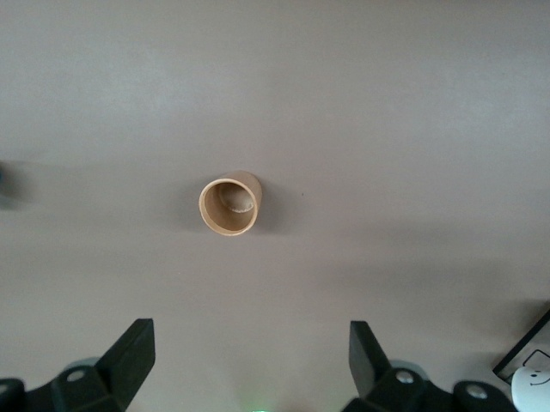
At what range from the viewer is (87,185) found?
58.0 centimetres

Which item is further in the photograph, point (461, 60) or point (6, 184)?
point (6, 184)

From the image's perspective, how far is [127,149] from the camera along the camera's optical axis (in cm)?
56.4

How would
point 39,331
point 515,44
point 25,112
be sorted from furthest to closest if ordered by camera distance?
point 39,331 > point 25,112 > point 515,44

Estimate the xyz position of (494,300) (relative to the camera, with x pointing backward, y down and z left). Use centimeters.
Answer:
(-60.6, 17.2, -40.0)

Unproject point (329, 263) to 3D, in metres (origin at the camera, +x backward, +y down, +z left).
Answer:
(-0.599, 0.102, -0.094)

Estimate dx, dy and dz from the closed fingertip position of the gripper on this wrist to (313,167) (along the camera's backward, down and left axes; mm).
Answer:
(-399, -127, -71)

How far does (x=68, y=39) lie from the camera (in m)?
0.529

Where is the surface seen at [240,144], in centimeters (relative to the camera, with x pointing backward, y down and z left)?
(-55.8, -10.5, 6.2)

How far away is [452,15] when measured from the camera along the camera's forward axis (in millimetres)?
505

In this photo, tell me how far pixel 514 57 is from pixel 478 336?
492mm

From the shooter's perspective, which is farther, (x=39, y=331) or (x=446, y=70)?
(x=39, y=331)

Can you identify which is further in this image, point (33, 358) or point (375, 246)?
point (33, 358)

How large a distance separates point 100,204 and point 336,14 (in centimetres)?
50.7

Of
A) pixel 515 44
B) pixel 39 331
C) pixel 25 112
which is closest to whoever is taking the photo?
pixel 515 44

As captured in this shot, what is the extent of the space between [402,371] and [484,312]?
626 millimetres

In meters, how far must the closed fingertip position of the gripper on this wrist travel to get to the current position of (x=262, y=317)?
0.485

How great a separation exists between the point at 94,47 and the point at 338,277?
564 mm

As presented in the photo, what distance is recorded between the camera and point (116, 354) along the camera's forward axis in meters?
0.117

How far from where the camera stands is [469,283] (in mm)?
600

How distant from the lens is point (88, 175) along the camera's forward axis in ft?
1.889

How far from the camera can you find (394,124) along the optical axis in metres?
0.543

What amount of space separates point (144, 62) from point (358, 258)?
49.0 centimetres

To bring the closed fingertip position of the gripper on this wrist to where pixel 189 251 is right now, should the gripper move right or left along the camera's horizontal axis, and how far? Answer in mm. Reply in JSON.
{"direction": "left", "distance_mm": 148}

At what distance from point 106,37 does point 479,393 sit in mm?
634

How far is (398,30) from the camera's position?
0.512 meters

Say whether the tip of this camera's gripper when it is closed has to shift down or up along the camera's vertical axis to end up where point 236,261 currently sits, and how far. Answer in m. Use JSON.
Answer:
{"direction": "down", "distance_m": 0.038}
